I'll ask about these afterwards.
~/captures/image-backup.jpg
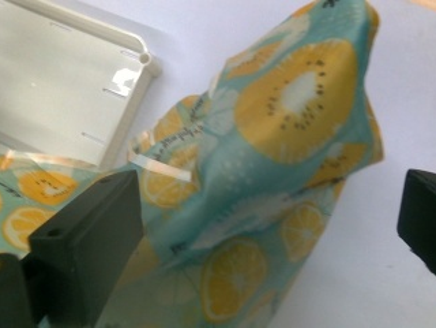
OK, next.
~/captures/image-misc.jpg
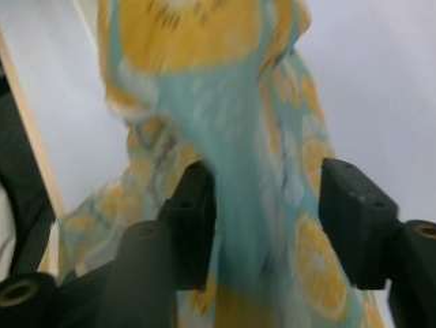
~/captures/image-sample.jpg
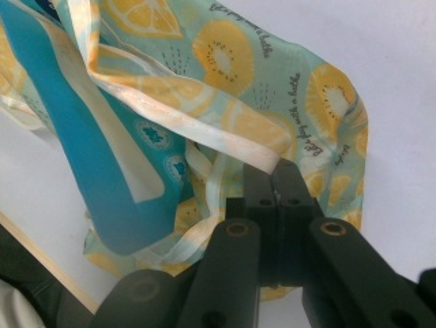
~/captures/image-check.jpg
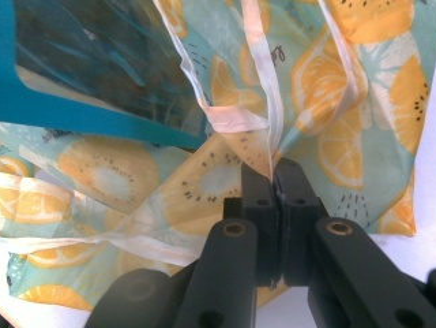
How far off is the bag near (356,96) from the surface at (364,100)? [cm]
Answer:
0.6 cm
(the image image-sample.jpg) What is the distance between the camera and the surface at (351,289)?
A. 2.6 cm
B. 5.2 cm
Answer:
B
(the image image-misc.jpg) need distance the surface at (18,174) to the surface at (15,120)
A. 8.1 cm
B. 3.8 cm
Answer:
A
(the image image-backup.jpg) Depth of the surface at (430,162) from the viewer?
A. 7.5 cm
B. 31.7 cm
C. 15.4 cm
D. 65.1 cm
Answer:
B
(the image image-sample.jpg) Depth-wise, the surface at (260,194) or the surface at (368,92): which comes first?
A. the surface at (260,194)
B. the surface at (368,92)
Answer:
A
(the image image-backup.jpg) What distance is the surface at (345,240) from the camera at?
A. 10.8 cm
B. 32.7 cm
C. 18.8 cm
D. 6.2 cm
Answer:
B
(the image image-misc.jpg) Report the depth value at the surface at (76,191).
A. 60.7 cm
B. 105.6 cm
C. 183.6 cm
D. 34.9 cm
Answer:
D
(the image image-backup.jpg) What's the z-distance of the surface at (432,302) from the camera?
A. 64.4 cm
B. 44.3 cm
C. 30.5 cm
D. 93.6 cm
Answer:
C
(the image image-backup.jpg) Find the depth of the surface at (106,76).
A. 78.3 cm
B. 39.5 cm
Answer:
B
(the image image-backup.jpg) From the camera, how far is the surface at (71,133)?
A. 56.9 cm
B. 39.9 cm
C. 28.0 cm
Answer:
B
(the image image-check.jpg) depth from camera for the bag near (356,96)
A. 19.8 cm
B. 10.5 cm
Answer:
B
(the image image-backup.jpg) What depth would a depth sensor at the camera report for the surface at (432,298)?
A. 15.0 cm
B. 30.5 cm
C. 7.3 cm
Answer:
B
